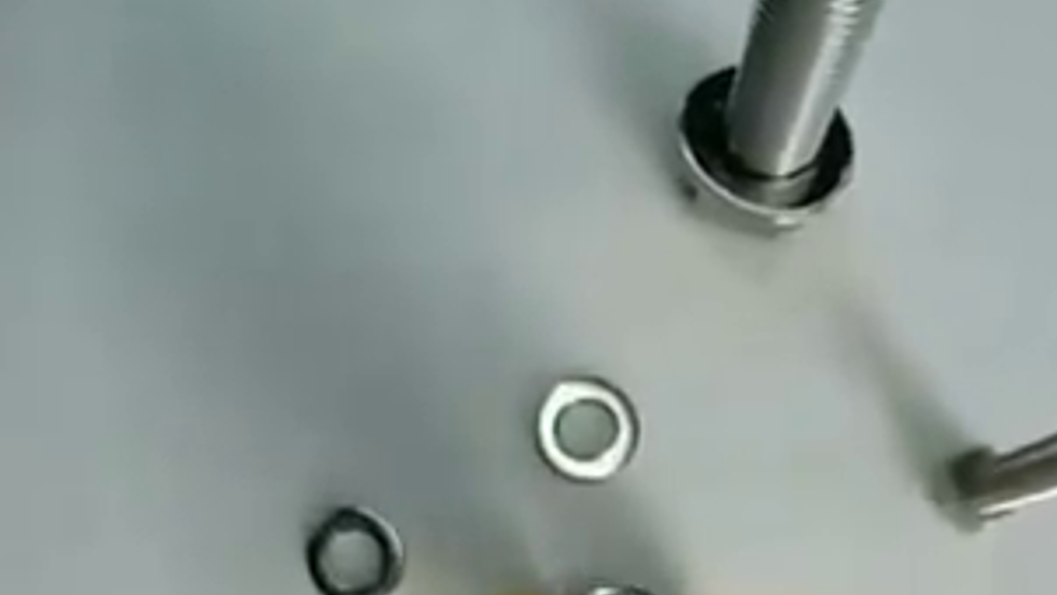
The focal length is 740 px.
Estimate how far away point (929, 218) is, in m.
0.154
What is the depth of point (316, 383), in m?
0.139
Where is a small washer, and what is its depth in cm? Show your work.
Location: (579, 390)
Edge pixels: (588, 379), (588, 481)
Size in pixels = 481 - 379 = 102 px
Physical size ≈ 1.9 cm
Distance from the camera = focal length · physical size / size in pixels = 740 · 1.9 / 102 = 13.8 cm
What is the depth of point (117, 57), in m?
0.175
